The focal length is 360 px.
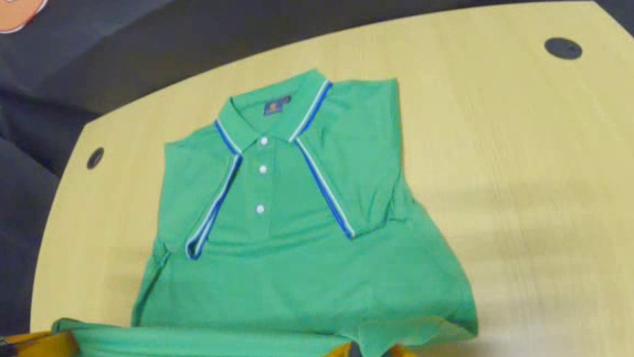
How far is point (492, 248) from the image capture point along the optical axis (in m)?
0.28

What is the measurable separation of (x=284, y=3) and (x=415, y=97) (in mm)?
281

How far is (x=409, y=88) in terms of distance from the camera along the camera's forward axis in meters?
0.43

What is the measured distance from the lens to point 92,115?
723 millimetres

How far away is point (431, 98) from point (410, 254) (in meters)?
0.23

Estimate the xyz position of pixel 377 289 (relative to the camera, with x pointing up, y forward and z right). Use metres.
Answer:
(-0.111, 0.298, 0.052)

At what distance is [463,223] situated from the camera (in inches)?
12.05

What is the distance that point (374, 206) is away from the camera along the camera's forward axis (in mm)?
345

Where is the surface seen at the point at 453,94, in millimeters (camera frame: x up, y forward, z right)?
(120, 403, 165)

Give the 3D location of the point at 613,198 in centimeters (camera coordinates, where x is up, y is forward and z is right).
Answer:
(-1.8, 25.4, 28.5)

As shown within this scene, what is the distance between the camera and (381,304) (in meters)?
0.29

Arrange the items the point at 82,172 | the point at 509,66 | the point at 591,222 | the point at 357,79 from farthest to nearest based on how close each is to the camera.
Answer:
the point at 82,172
the point at 357,79
the point at 509,66
the point at 591,222

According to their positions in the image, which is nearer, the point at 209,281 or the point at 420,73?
the point at 209,281

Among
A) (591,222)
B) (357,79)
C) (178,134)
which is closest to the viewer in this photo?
(591,222)

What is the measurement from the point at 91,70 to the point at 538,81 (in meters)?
0.79

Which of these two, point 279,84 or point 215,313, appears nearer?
point 215,313

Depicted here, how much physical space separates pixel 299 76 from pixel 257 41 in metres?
0.14

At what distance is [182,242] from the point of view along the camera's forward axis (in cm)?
40.4

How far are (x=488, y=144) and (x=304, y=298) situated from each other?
26.2 cm

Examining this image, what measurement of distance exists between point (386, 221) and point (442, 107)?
0.582 feet

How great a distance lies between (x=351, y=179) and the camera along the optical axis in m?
0.38

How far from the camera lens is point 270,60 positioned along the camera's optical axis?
58.1 cm

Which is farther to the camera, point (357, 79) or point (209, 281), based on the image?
point (357, 79)
